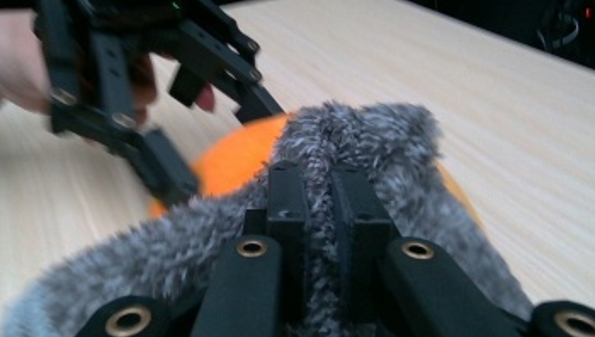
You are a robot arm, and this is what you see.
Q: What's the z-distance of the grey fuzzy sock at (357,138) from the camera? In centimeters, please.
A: roughly 11 centimeters
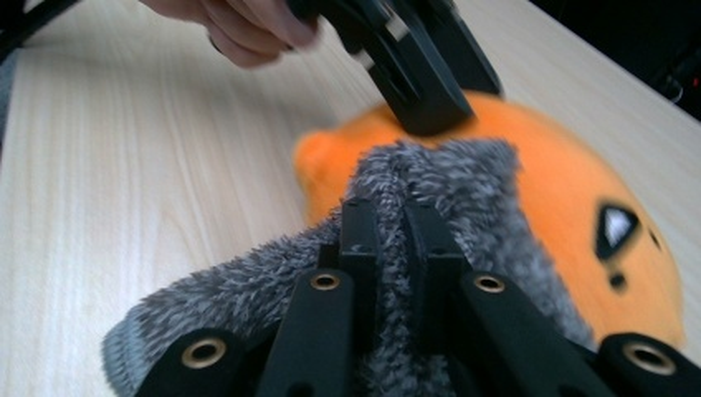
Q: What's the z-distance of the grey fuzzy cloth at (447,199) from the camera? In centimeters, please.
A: roughly 9 centimeters
